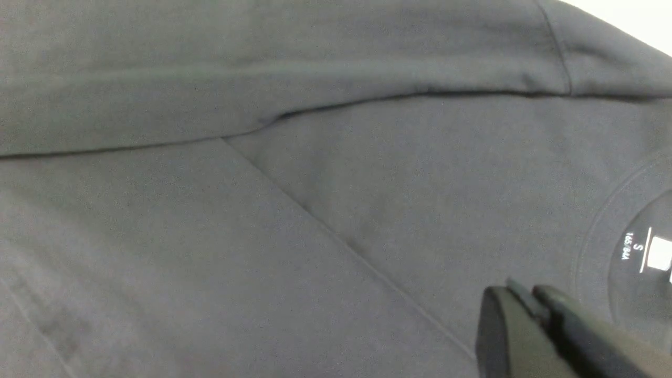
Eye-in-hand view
From the viewpoint of this photo, the spot at (620, 234) is 31 cm away.
The shirt at (315, 209) is at a depth of 31 cm.
From the viewpoint of this photo, the spot at (270, 337) is 30 cm away.
